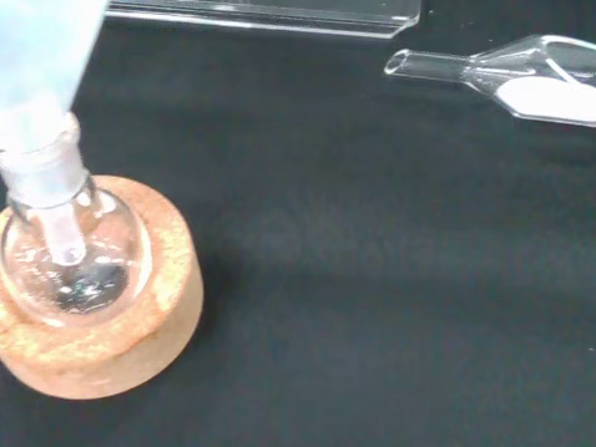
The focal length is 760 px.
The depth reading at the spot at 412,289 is 29.3 cm.
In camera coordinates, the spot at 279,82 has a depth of 36.0 cm.
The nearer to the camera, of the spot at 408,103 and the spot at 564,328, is the spot at 564,328.
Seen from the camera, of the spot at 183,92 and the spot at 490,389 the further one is the spot at 183,92.
